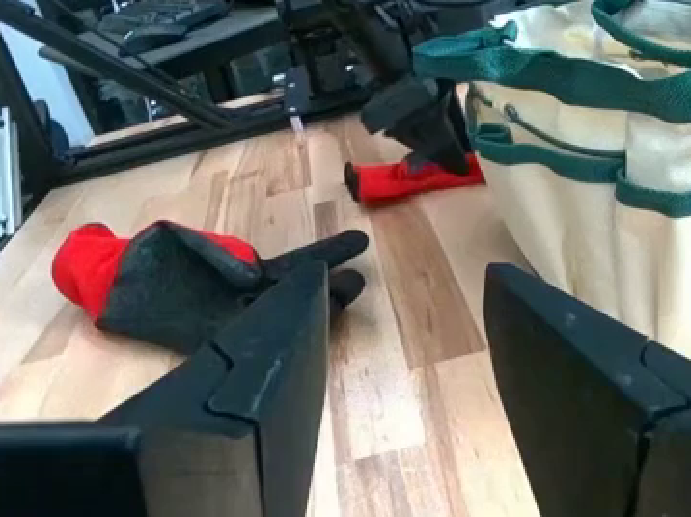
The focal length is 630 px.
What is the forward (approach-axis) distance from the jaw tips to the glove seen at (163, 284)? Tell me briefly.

About 27.3 cm along the axis.

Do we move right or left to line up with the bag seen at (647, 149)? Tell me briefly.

Right, as far as I can tell.

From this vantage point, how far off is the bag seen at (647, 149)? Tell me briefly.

Around 23.3 cm.

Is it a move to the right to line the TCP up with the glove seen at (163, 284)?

nope

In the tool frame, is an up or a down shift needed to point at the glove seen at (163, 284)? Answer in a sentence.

Go down.

